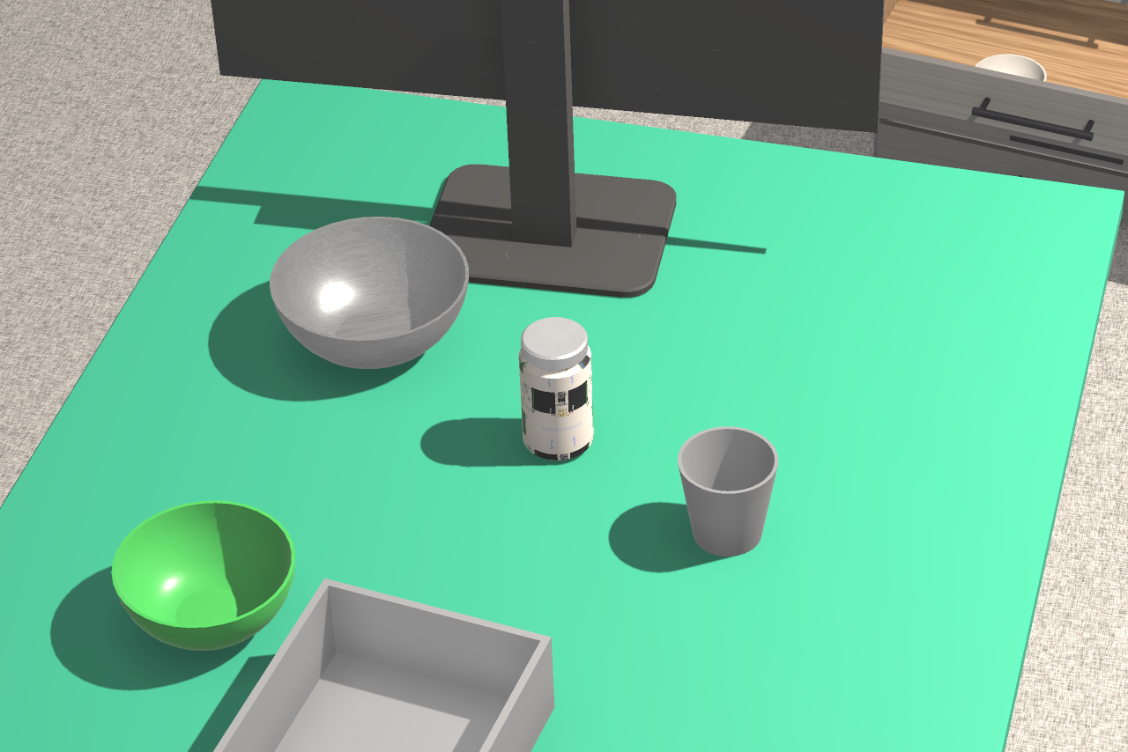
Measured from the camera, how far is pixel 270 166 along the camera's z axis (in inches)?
112.76

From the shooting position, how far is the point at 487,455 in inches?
99.89

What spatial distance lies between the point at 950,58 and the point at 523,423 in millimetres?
1594

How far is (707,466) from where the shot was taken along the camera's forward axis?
2446 mm

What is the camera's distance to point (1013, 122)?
3768 millimetres

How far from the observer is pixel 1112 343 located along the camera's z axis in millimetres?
3912

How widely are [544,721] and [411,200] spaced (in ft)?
2.267

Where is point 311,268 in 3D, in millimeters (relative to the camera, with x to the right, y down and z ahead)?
(-226, -97, 2675)

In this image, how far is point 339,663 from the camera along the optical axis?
7.711ft

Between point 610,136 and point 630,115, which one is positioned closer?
point 610,136

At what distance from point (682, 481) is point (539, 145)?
41.2 centimetres

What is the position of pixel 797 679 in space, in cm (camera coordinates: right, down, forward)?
(18.2, 23.7, 232.7)

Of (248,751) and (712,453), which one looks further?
(712,453)

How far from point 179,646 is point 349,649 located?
0.436 ft

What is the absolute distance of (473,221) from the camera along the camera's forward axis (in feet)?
9.095

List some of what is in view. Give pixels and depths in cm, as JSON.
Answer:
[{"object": "cup", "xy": [727, 487], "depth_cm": 246.2}, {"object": "jar", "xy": [556, 388], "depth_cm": 247.0}]

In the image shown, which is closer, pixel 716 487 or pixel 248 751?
pixel 248 751

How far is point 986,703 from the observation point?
2301mm
